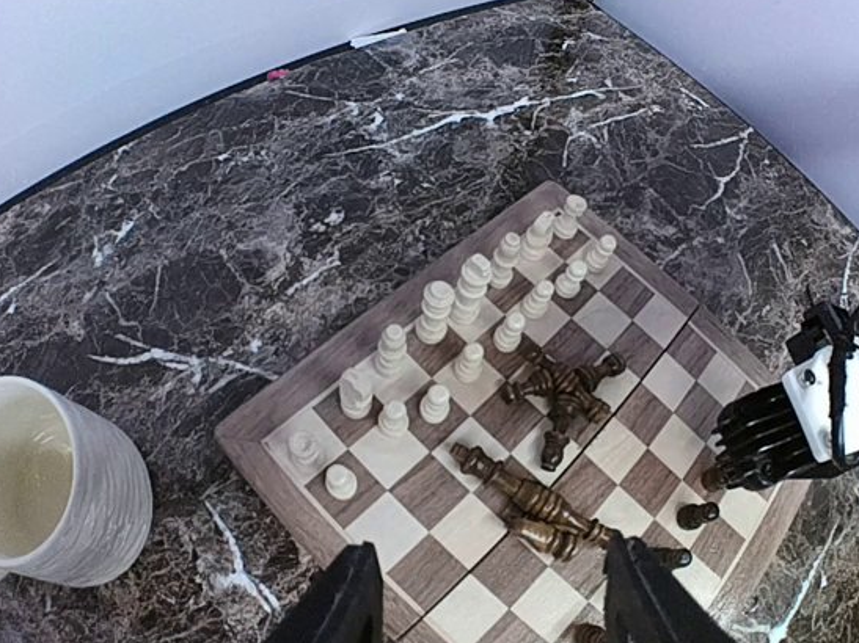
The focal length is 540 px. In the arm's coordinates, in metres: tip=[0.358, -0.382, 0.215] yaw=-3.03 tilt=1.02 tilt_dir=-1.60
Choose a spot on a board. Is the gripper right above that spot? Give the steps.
Board: at (468, 588)
Spot straight below the gripper: (415, 586)
Error right in the image ≈ 0.026 m
Error up in the image ≈ -0.001 m
Image right, in the arm's axes = (cos(yaw), sin(yaw)) = (cos(-3.03), sin(-3.03)) = (-0.994, -0.111)
Image up, in the arm's axes = (-sin(yaw), cos(yaw)) = (0.111, -0.994)
Move = error right × image right + error up × image up = 0.026 × (-0.994, -0.111) + (-0.001) × (0.111, -0.994) = (-0.026, -0.002) m
New position = tip + move = (0.358, -0.382) + (-0.026, -0.002) = (0.332, -0.384) m
Distance to move = √((-0.026)² + (-0.002)²) = 0.026 m
Lined up (within 0.02 m)? 0.026 ≥ 0.02, so no
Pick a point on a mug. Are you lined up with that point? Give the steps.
Mug: at (43, 507)
Spot straight below the gripper: (415, 586)
Error right in the image ≈ -0.216 m
Error up in the image ≈ 0.009 m
Image right, in the arm's axes = (cos(yaw), sin(yaw)) = (cos(-3.03), sin(-3.03)) = (-0.994, -0.111)
Image up, in the arm's axes = (-sin(yaw), cos(yaw)) = (0.111, -0.994)
Move = error right × image right + error up × image up = -0.216 × (-0.994, -0.111) + 0.009 × (0.111, -0.994) = (0.216, 0.015) m
New position = tip + move = (0.358, -0.382) + (0.216, 0.015) = (0.574, -0.367) m
Distance to move = √(0.216² + 0.015²) = 0.217 m
Lined up (within 0.02 m)? 0.217 ≥ 0.02, so no
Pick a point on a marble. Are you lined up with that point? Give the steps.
Marble: at (175, 272)
Spot straight below the gripper: (415, 586)
Error right in the image ≈ -0.171 m
Error up in the image ≈ 0.179 m
Image right, in the arm's axes = (cos(yaw), sin(yaw)) = (cos(-3.03), sin(-3.03)) = (-0.994, -0.111)
Image up, in the arm's axes = (-sin(yaw), cos(yaw)) = (0.111, -0.994)
Move = error right × image right + error up × image up = -0.171 × (-0.994, -0.111) + 0.179 × (0.111, -0.994) = (0.190, -0.159) m
New position = tip + move = (0.358, -0.382) + (0.190, -0.159) = (0.548, -0.541) m
Distance to move = √(0.190² + (-0.159)²) = 0.248 m
Lined up (within 0.02 m)? 0.248 ≥ 0.02, so no
